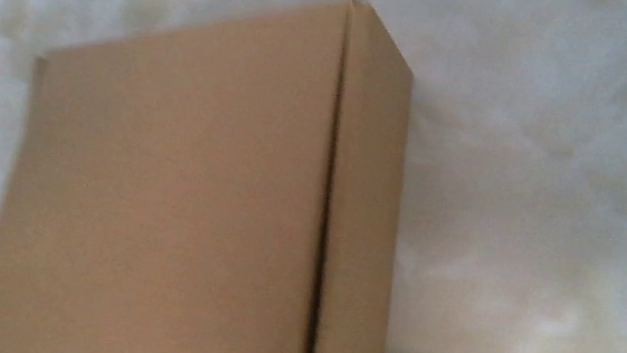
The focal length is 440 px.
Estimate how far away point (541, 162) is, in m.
0.142
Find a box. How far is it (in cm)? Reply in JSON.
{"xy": [184, 238], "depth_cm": 13.1}
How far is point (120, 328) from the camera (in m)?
0.135
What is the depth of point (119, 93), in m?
0.156
